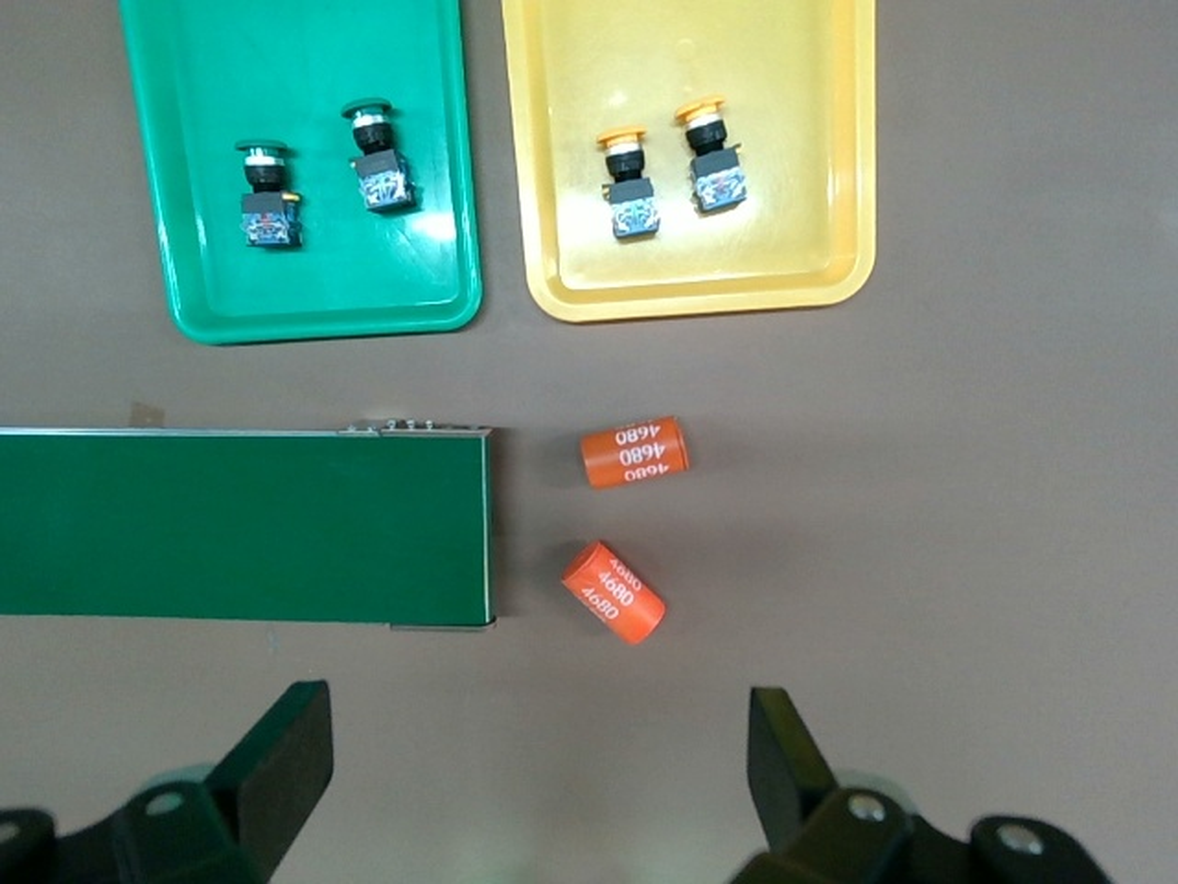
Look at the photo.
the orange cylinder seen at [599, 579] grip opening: 4 cm.
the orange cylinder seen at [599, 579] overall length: 9 cm.
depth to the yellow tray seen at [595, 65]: 54 cm.
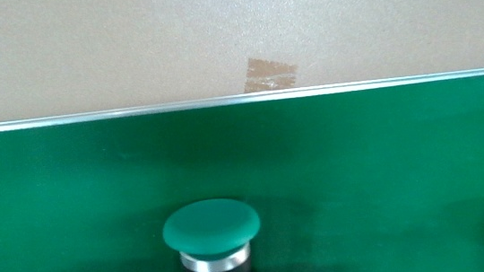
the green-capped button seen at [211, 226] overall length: 4 cm.
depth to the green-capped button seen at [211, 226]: 14 cm.
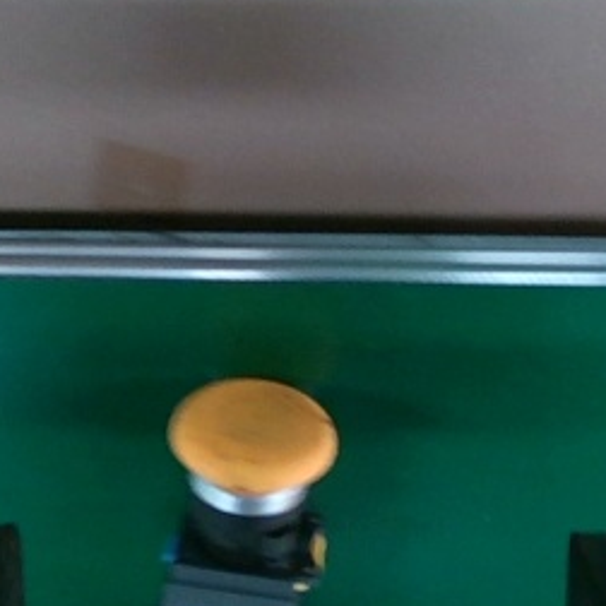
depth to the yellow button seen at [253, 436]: 23 cm.
